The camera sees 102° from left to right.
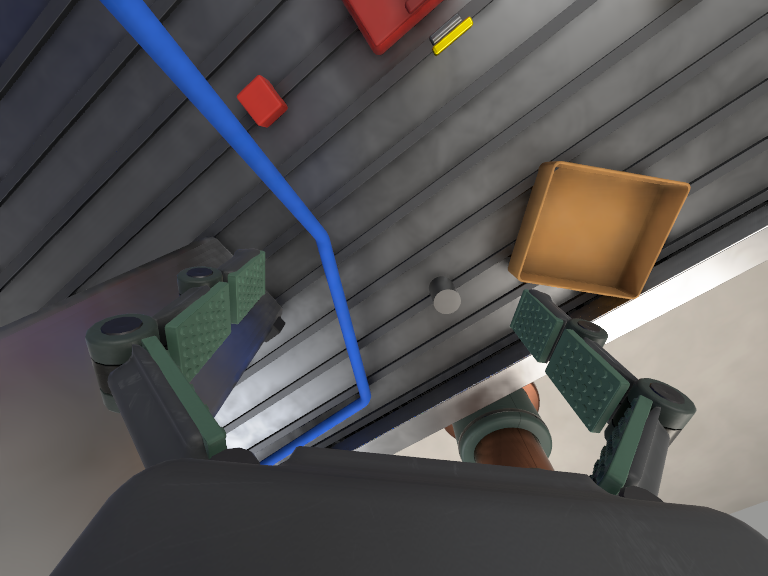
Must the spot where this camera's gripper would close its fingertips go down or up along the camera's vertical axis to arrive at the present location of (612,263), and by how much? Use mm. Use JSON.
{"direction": "up", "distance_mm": 43}

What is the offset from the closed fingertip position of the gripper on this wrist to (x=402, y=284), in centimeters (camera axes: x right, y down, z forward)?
(2.7, -0.8, 38.7)

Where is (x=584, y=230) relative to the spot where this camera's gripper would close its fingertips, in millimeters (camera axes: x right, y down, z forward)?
(321, -95, 339)

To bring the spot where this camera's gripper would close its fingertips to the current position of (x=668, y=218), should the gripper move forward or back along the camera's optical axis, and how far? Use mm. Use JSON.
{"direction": "forward", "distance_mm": 294}

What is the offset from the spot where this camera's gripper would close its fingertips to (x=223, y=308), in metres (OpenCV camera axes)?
(-0.069, 0.007, -0.048)

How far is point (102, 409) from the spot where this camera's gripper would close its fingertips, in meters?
0.265

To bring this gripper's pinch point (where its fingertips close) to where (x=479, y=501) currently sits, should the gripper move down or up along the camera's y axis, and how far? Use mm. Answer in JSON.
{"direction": "down", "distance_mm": 28}

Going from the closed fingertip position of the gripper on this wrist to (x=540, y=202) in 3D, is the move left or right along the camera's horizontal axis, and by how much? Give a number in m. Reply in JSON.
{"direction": "right", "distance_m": 0.222}

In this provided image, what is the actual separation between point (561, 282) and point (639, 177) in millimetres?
178

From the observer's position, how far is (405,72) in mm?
428

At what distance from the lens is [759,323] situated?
1.553m

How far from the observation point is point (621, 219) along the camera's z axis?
50.1 centimetres

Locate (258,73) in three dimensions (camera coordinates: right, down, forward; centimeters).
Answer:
(-17.5, -29.9, 43.5)

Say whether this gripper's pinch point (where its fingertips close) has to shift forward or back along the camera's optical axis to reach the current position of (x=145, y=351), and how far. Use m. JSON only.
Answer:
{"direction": "back", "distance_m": 0.088}

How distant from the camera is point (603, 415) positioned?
0.110 m

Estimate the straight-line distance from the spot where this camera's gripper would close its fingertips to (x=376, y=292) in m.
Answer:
0.393

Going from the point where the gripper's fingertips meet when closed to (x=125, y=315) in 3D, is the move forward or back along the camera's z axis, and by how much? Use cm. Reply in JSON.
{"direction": "back", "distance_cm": 7.8}

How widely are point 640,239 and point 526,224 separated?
19.6 centimetres

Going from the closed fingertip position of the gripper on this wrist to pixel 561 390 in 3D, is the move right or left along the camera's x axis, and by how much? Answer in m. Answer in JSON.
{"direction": "right", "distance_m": 0.068}

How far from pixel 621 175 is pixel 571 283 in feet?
0.566
